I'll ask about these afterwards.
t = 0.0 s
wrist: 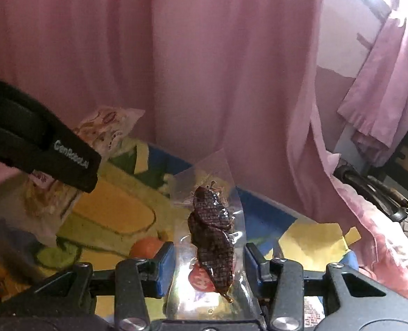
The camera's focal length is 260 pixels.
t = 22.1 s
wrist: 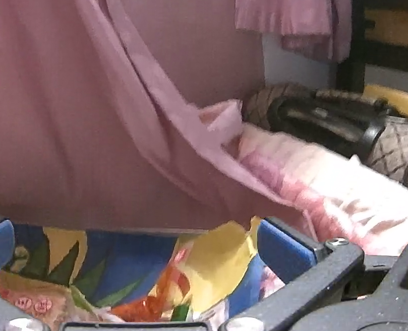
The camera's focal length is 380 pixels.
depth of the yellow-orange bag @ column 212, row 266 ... 34.8 centimetres
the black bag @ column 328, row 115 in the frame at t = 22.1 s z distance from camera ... 51.5 centimetres
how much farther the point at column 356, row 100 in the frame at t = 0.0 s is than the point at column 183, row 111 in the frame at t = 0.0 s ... 20.9 centimetres
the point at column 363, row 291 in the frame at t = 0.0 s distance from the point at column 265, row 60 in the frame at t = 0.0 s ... 36.1 centimetres
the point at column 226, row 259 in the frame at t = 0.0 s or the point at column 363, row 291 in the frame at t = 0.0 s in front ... The point at column 363, row 291 in the frame at t = 0.0 s
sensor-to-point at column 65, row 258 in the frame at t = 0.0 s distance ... 17.9 centimetres
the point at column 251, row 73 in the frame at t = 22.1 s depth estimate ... 68.7 centimetres
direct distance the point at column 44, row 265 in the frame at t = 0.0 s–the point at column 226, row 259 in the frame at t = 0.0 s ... 14.2 centimetres
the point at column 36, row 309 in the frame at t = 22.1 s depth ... 25.5 centimetres
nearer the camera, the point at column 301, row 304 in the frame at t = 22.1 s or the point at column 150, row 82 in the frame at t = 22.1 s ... The point at column 301, row 304 in the frame at t = 22.1 s
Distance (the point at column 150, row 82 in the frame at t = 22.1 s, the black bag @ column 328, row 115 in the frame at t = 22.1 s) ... 26.2 centimetres
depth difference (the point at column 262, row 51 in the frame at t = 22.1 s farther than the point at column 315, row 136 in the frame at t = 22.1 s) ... 17.6 centimetres
